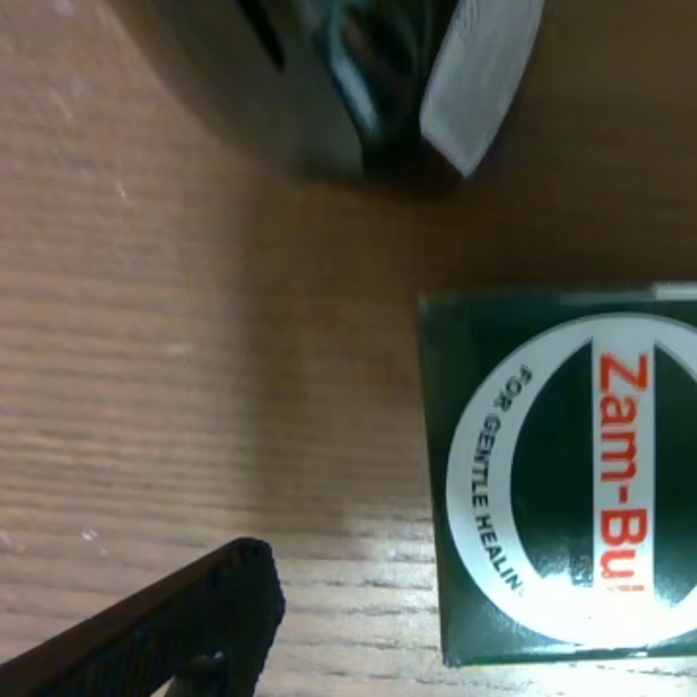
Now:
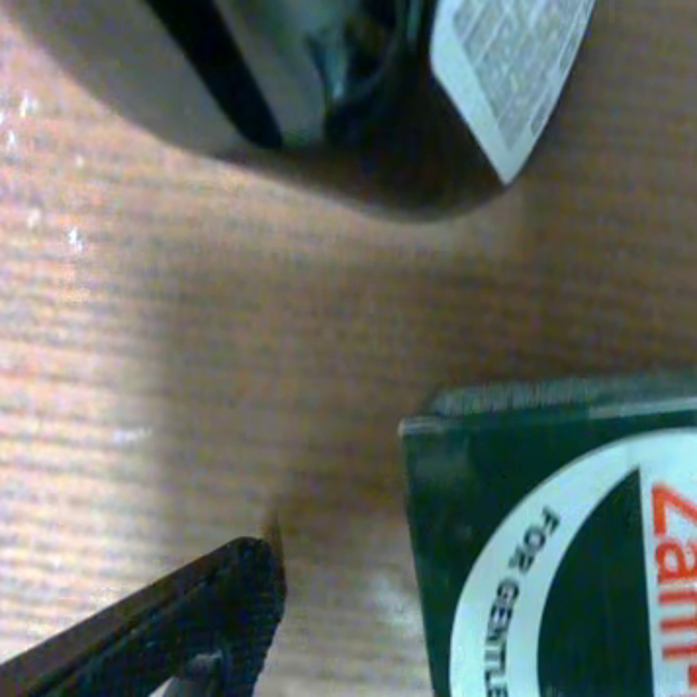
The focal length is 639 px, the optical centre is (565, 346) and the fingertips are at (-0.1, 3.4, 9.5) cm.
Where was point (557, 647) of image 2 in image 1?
[525, 467]
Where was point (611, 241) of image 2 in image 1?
[556, 203]
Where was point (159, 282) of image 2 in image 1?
[195, 228]
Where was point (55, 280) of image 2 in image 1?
[109, 227]
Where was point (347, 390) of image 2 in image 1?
[350, 307]
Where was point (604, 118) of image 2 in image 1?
[539, 119]
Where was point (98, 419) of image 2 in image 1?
[150, 337]
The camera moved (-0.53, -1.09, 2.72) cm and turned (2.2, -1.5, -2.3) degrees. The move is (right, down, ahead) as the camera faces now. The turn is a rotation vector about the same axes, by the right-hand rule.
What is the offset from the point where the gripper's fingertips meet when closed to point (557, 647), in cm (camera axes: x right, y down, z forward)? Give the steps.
Match in image 1: (525, 467)
Lens distortion: small
Without the rotation = (525, 467) rotated by (-2.2, 1.5, 2.3) degrees = (536, 491)
Shift in y = 491 - 647 = -156 px
Pixels from centre = 491 - 346 = 145 px
Depth = (focal length × move down - pixels from centre × move ahead) / shift = (639 × (-1.09) - 145 × 2.72) / (-156) = (-696.51 - 394.4) / (-156) = -1090.91 / (-156) = 7.0 cm
Right of the camera = (x - centre x) × depth / focal length = (557 - 565) × 7.0 / 639 = -0.1 cm
Down from the camera = (y - centre y) × depth / focal length = (647 - 346) × 7.0 / 639 = 3.3 cm
From the fingertips = (right, down, depth) - fingertips = (-0.1, 3.3, 7.0) - (-0.1, 3.4, 9.5) = (0.0, -0.1, -2.5) cm
Would the fingertips close on that exact spot? maybe
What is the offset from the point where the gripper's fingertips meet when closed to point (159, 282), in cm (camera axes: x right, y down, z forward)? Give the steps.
Match in image 1: (195, 228)
Lens distortion: small
Without the rotation = (195, 228) rotated by (-2.2, 1.5, 2.3) degrees = (224, 241)
Shift in x = 224 - 159 = 65 px
Pixels from centre = 224 - 565 = -341 px
Depth = (focal length × move right - pixels from centre × move ahead) / shift = (639 × (-0.53) - (-341) × 2.72) / 65 = (-338.67 - (-927.52)) / 65 = 588.85 / 65 = 9.1 cm
Right of the camera = (x - centre x) × depth / focal length = (159 - 565) × 9.1 / 639 = -5.8 cm
Down from the camera = (y - centre y) × depth / focal length = (282 - 346) × 9.1 / 639 = -0.9 cm
From the fingertips = (right, down, depth) - fingertips = (-5.8, -0.9, 9.1) - (-0.1, 3.4, 9.5) = (-5.7, -4.3, -0.4) cm
Would the fingertips close on that exact spot? no
